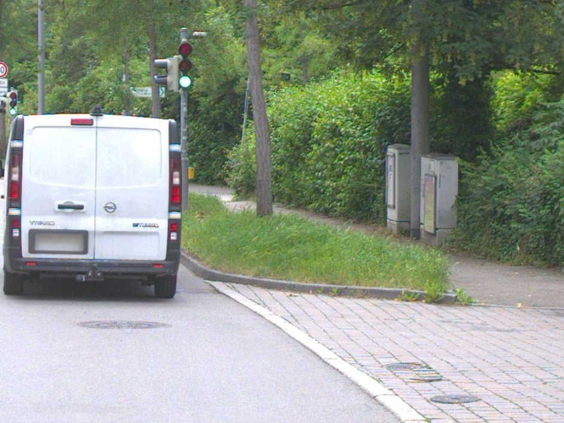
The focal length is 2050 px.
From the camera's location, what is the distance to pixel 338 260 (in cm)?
2293

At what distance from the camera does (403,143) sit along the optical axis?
34.8 metres

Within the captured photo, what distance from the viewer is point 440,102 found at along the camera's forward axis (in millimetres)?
32509

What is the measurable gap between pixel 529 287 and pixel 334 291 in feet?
7.31

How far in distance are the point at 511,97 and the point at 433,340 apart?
19.7m

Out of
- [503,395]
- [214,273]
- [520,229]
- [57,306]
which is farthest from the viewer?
[520,229]

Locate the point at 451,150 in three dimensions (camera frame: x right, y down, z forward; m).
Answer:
(2.59, -0.94, 31.74)

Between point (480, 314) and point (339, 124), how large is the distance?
19.2 metres

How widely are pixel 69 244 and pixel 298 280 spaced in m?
3.52

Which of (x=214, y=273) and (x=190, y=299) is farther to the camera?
(x=214, y=273)

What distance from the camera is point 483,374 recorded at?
14695 mm

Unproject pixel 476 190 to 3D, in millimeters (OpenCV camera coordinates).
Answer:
(3047, -326, 32373)

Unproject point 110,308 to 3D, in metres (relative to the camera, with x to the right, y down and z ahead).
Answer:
(-1.66, 0.94, 19.85)

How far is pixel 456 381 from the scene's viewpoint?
561 inches

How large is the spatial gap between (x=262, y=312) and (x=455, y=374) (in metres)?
5.19

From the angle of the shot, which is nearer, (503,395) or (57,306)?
(503,395)

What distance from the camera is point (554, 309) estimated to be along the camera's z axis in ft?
69.3

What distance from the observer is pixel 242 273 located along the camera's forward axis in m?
24.5

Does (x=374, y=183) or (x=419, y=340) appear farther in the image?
(x=374, y=183)

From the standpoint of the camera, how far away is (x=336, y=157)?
38.4m

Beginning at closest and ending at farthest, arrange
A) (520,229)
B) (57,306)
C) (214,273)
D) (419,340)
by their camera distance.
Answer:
(419,340) → (57,306) → (214,273) → (520,229)

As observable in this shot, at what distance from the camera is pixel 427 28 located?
101ft

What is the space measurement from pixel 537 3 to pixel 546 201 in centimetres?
942
